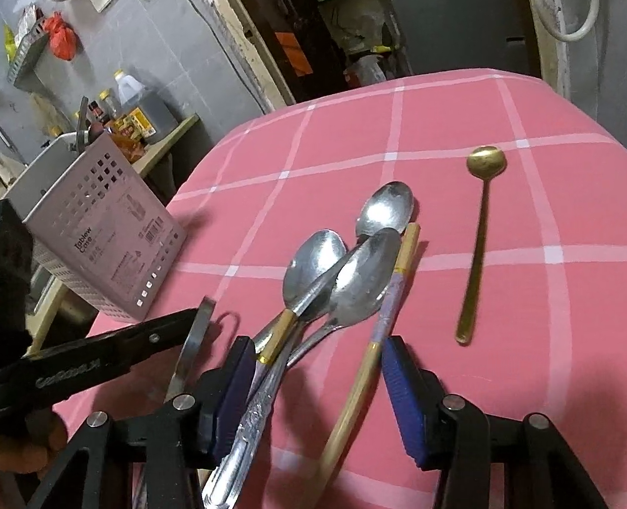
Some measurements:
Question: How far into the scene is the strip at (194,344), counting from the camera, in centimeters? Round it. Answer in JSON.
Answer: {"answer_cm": 17}

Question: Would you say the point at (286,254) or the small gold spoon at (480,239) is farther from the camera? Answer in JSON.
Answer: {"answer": "point at (286,254)"}

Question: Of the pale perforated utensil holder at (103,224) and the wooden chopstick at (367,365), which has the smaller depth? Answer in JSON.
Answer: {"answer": "wooden chopstick"}

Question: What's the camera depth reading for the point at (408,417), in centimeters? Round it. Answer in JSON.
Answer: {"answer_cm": 8}

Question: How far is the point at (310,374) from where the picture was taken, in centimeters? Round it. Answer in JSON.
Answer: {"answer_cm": 14}

